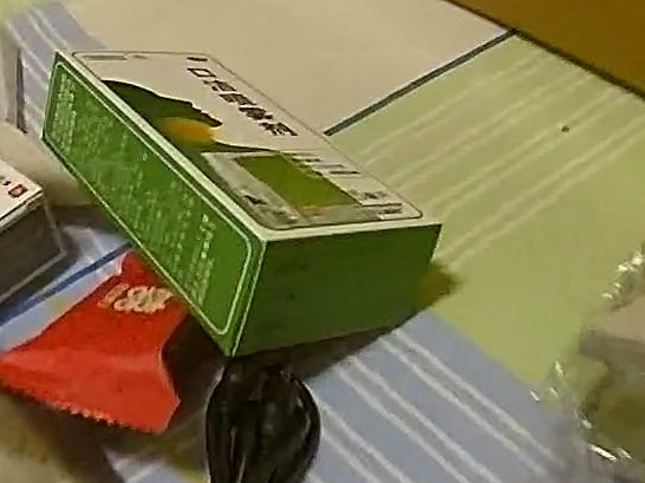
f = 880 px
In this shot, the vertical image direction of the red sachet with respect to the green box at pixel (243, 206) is down.
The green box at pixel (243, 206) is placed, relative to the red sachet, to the right in this shot.
